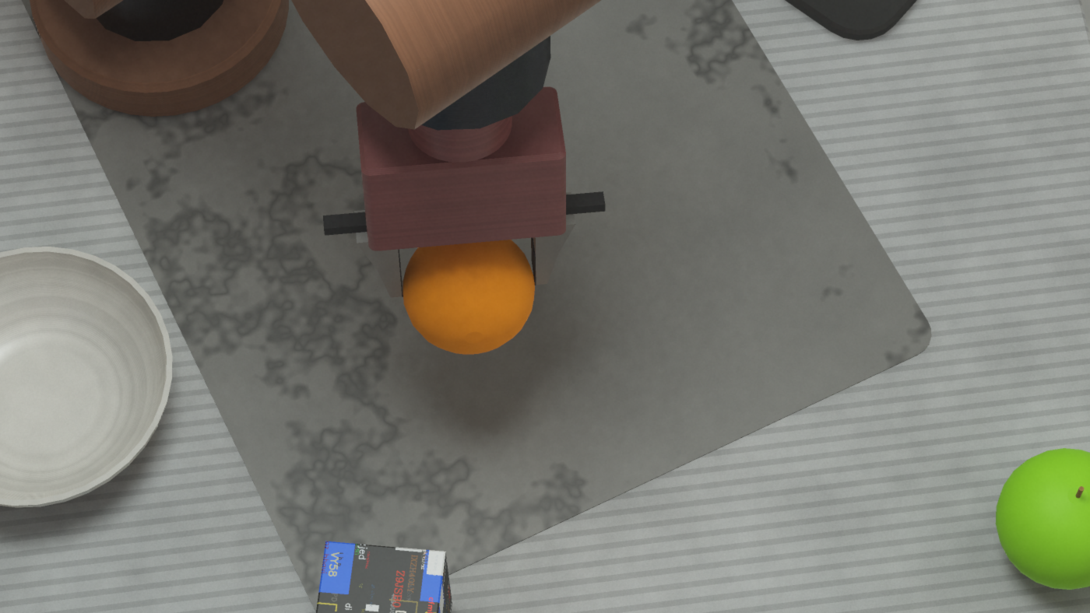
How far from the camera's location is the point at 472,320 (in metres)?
1.294

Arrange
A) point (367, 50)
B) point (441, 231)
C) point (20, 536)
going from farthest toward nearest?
point (20, 536) > point (441, 231) > point (367, 50)

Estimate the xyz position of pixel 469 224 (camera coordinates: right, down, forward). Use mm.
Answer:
(-35, -38, 1253)

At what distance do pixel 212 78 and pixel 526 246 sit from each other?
0.195m

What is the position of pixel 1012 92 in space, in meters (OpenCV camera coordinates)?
(0.261, -0.120, 1.500)

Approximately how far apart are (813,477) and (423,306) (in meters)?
0.243

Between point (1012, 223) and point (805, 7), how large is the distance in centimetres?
17.1

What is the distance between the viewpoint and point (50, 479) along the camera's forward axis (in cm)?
139.9

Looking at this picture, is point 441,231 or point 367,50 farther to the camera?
point 441,231

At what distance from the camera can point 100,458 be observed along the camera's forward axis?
1.403 m

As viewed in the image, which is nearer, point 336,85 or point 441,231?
point 441,231

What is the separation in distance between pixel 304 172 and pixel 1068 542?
0.462m

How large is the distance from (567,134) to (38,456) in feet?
1.107

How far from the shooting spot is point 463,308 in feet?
4.233

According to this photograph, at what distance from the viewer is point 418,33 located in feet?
3.569

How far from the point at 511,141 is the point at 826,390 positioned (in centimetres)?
28.3

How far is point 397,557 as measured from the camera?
130.3cm

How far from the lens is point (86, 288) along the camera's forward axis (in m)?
1.431

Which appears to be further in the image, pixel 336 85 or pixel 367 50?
pixel 336 85

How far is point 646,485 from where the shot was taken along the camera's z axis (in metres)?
1.404

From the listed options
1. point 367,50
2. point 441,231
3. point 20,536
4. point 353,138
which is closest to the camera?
point 367,50

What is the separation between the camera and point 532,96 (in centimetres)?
118.3

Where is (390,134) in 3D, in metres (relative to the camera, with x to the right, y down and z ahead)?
(-0.071, -0.079, 1.231)
